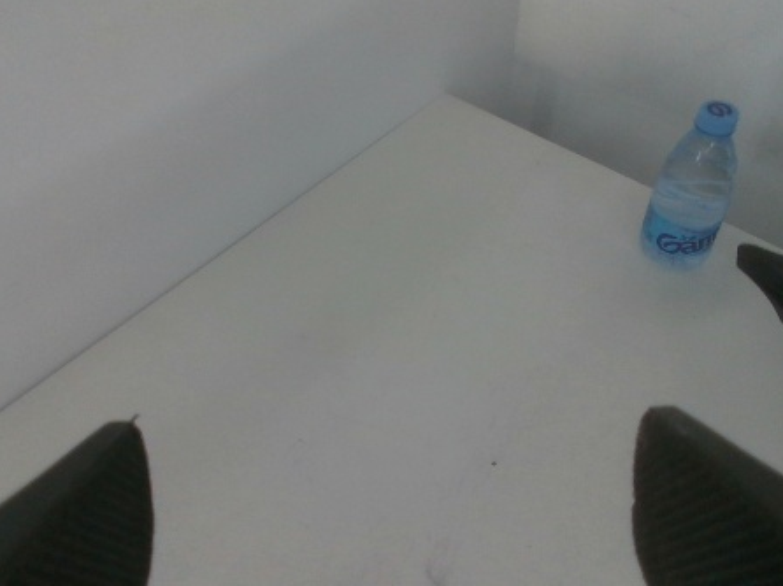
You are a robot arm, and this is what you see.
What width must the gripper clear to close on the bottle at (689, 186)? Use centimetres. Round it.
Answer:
Best guess: 6 centimetres.
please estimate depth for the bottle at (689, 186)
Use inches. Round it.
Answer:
Estimated at 26 inches.
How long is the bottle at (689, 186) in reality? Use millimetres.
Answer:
Approximately 151 millimetres.
